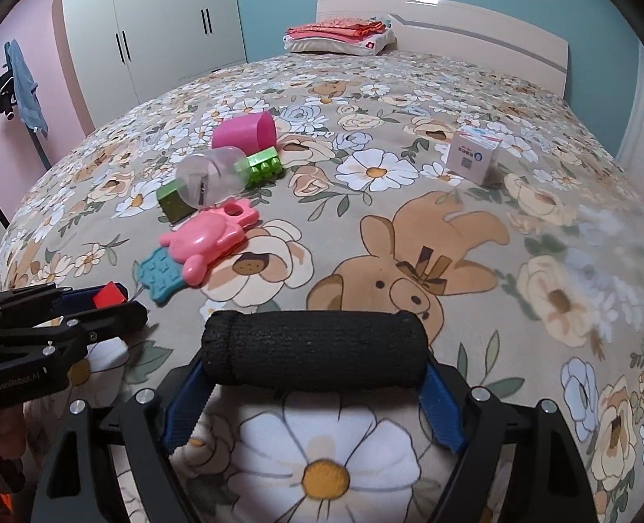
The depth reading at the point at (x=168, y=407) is 0.062 metres.
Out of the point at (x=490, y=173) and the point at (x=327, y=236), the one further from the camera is the point at (x=490, y=173).
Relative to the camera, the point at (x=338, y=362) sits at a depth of 0.086 metres.
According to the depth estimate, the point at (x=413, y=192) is 0.214 metres from the camera.
